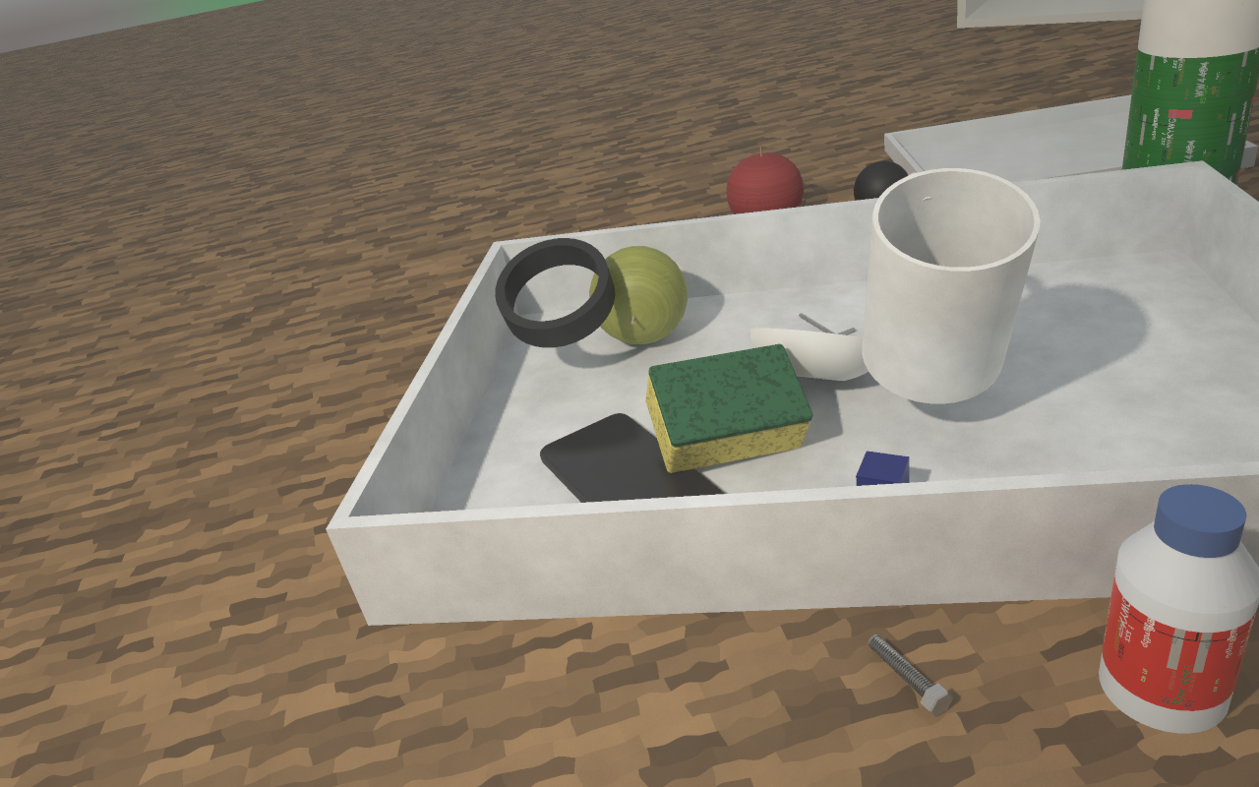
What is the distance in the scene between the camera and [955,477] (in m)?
0.55

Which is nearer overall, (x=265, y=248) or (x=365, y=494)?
(x=365, y=494)

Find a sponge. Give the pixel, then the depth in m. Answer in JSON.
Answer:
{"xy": [727, 407], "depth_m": 0.573}

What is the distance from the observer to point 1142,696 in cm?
39.0

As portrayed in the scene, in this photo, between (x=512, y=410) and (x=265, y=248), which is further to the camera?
(x=265, y=248)

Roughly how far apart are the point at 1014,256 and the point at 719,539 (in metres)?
0.22

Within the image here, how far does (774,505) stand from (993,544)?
0.11 metres

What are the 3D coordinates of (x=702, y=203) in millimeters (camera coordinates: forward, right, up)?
(1037, 85, 221)

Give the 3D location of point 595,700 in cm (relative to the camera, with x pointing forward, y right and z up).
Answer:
(45.7, -1.7, -15.7)

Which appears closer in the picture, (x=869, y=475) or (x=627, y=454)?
(x=869, y=475)

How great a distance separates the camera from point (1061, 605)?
0.46 metres

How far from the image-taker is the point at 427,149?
1.45 metres

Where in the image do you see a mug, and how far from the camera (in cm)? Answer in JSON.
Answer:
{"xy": [941, 308], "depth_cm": 50.0}

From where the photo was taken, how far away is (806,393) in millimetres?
659

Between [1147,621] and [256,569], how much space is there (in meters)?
0.51

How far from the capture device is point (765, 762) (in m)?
0.41

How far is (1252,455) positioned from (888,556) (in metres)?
0.25

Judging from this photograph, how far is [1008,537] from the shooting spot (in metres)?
0.45

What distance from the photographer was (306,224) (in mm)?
1211
